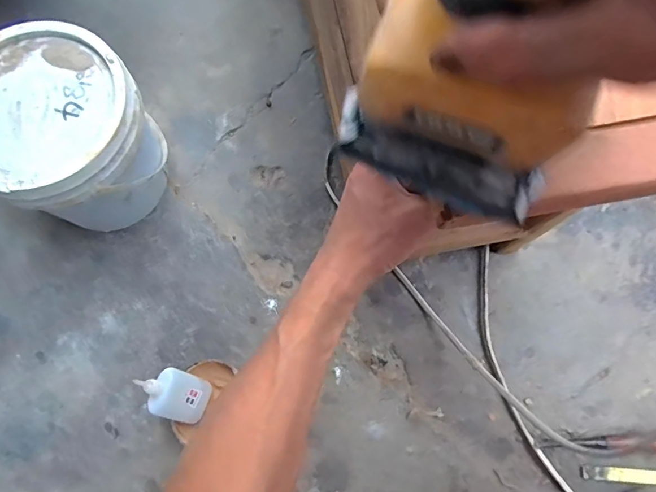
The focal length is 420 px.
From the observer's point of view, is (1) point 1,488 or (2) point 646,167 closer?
(2) point 646,167

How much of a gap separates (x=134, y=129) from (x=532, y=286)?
0.519 metres

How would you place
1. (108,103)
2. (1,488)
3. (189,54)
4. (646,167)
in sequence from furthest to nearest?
(189,54) → (1,488) → (108,103) → (646,167)

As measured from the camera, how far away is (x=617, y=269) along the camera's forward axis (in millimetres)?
586

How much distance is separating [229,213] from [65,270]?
23.2 cm

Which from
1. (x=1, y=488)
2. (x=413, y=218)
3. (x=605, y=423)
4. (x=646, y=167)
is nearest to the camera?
(x=646, y=167)

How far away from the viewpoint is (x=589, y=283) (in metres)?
0.580

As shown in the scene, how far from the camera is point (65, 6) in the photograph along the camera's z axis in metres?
0.615

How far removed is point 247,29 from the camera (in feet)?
2.113

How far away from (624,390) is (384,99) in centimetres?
53.9

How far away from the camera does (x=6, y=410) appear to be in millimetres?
474

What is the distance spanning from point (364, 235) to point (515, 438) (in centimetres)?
38.6

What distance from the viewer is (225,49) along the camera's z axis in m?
0.633

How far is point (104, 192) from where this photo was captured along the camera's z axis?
0.424m

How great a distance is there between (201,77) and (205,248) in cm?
26.7

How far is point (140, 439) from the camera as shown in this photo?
489 millimetres

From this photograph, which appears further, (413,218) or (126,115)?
(126,115)

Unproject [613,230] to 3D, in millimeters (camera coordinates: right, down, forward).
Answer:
(368, -20, 594)

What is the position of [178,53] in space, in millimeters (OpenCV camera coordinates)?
(-228, -292, 618)

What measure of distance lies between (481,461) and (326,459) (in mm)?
186

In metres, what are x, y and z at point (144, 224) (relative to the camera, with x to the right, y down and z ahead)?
(-0.251, -0.029, 0.548)

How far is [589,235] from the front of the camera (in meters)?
0.592

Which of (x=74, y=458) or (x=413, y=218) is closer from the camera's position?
(x=413, y=218)
